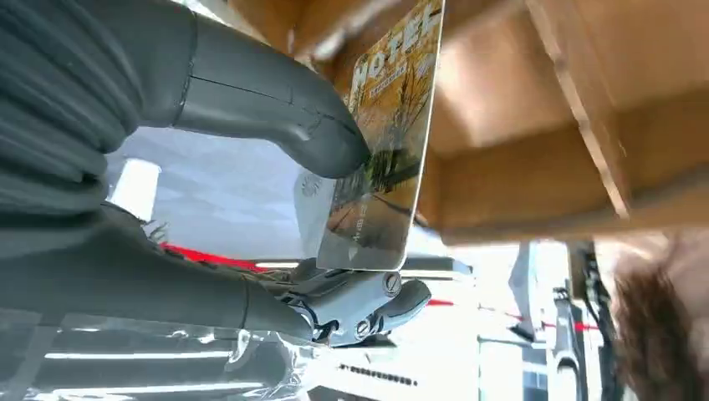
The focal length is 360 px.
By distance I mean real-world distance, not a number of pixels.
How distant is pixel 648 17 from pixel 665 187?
0.073 m

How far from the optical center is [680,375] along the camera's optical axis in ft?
2.094

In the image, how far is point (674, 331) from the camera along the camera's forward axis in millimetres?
663

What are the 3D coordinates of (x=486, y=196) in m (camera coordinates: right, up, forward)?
(0.081, 0.004, 0.223)

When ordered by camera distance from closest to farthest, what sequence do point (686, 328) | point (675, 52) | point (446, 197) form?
point (675, 52), point (446, 197), point (686, 328)

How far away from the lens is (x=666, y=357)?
65.8 cm

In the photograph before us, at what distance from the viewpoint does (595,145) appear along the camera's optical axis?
0.493 feet

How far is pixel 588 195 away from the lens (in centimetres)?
18.5

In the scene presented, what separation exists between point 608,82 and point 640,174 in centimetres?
4.6

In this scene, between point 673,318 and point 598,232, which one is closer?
point 598,232

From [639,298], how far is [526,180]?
71.3 centimetres

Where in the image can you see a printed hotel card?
(380, 141)

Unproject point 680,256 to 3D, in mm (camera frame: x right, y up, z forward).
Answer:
(619, -102, 680)

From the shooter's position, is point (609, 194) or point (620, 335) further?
point (620, 335)

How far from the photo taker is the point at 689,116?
0.537ft

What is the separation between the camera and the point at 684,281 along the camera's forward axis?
0.670m

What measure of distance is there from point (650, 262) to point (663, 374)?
0.667 feet

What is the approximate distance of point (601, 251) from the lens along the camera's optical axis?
2.573 ft
